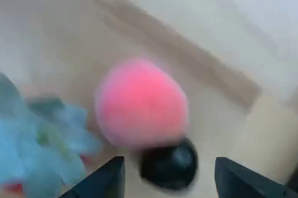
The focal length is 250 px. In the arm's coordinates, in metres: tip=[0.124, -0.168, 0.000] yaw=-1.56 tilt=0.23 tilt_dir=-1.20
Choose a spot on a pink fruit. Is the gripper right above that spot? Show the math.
Pink fruit: pixel (141, 103)
Going straight down, the gripper lands at: (178, 168)
Error right in the image ≈ -0.017 m
Error up in the image ≈ 0.030 m
Image right, in the arm's axes = (cos(yaw), sin(yaw)) = (cos(-1.56), sin(-1.56)) = (0.011, -1.000)
Image up, in the arm's axes = (-sin(yaw), cos(yaw)) = (1.000, 0.011)
Move = error right × image right + error up × image up = -0.017 × (0.011, -1.000) + 0.030 × (1.000, 0.011) = (0.030, 0.017) m
New position = tip + move = (0.124, -0.168) + (0.030, 0.017) = (0.154, -0.151) m
Length of the move = √(0.030² + 0.017²) = 0.034 m
Lined up (within 0.02 m)? 0.034 ≥ 0.02, so no
